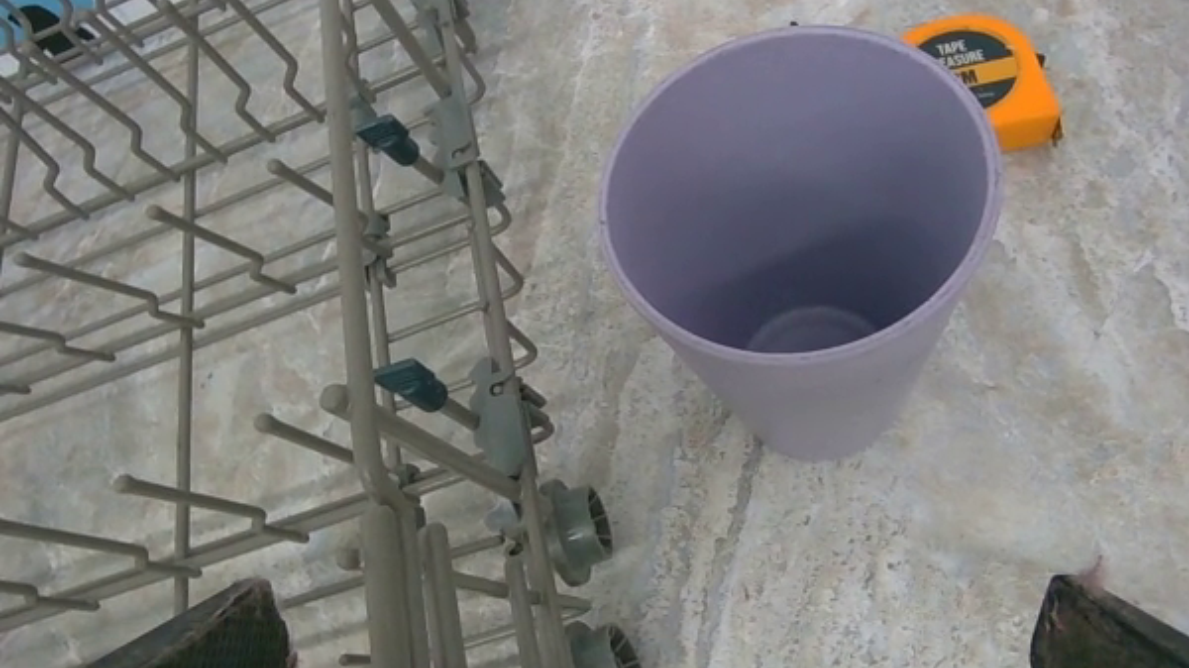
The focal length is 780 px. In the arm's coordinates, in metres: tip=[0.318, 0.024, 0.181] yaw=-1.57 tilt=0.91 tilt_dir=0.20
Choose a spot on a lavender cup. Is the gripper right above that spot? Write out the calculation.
Lavender cup: pixel (801, 238)
Spot straight below the gripper: (789, 666)
Gap right in the image: about 0.018 m
Gap up in the image: about 0.127 m
Image right, in the arm's axes = (cos(yaw), sin(yaw)) = (cos(-1.57), sin(-1.57)) = (0.001, -1.000)
Image up, in the arm's axes = (-sin(yaw), cos(yaw)) = (1.000, 0.001)
Move = gap right * image right + gap up * image up = 0.018 * (0.001, -1.000) + 0.127 * (1.000, 0.001) = (0.127, -0.018) m
Goal = tip + move = (0.318, 0.024) + (0.127, -0.018) = (0.445, 0.006) m
Length of the move = sqrt(0.127^2 + (-0.018)^2) = 0.128 m
Lined up (within 0.02 m)? 0.128 >= 0.02, so no
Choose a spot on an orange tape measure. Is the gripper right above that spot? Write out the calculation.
Orange tape measure: pixel (985, 70)
Spot straight below the gripper: (789, 666)
Gap right in the image: about 0.092 m
Gap up in the image: about 0.207 m
Image right, in the arm's axes = (cos(yaw), sin(yaw)) = (cos(-1.57), sin(-1.57)) = (0.001, -1.000)
Image up, in the arm's axes = (-sin(yaw), cos(yaw)) = (1.000, 0.001)
Move = gap right * image right + gap up * image up = 0.092 * (0.001, -1.000) + 0.207 * (1.000, 0.001) = (0.207, -0.092) m
Goal = tip + move = (0.318, 0.024) + (0.207, -0.092) = (0.525, -0.068) m
Length of the move = sqrt(0.207^2 + (-0.092)^2) = 0.227 m
Lined up (within 0.02 m)? 0.227 >= 0.02, so no
